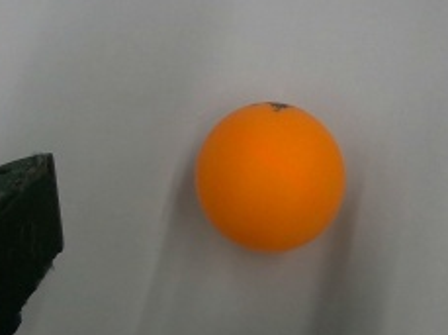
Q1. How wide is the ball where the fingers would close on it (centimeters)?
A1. Looks like 3.9 cm.

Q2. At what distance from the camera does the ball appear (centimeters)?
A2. I'd estimate 10.5 cm.

